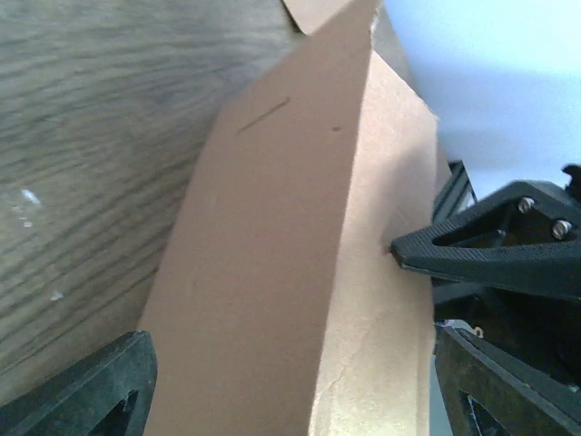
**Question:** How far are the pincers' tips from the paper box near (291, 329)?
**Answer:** 3.7 centimetres

